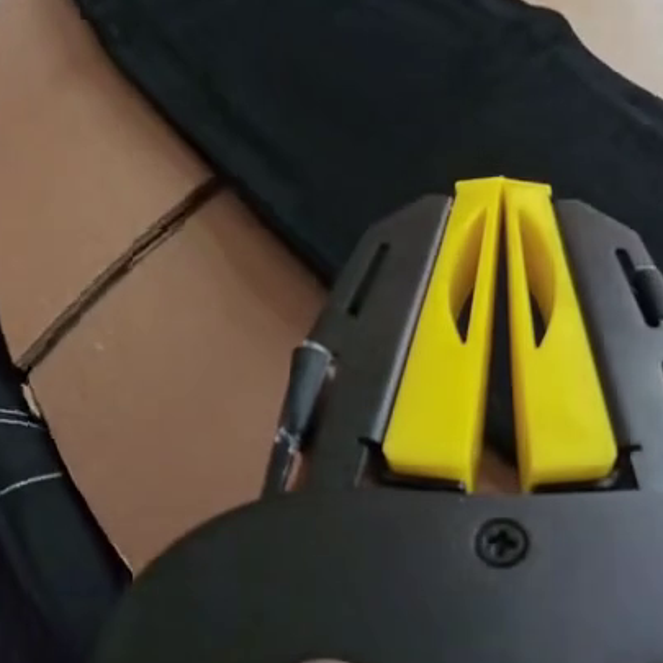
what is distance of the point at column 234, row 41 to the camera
13.2 in

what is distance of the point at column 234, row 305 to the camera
11.1 in

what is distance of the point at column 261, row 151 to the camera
11.7 in

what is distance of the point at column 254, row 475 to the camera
10.0 in

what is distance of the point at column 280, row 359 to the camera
10.5 in

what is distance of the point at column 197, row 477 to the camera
10.2 in

